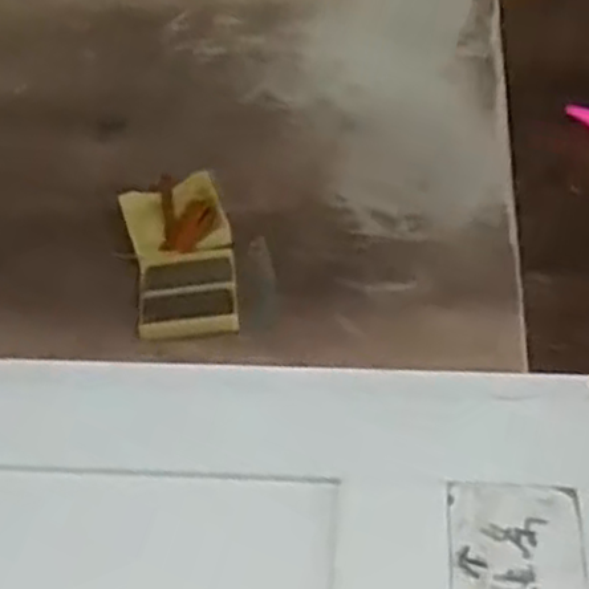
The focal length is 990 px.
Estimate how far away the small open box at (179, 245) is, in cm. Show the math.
Edge pixels: (168, 178), (192, 336)
True span ≈ 12.3 cm
Apparent span = √((192 − 168)² + (336 − 178)²) = 160 px
Depth = focal length × true span / apparent span = 990 × 12.3 / 160 = 76.1 cm
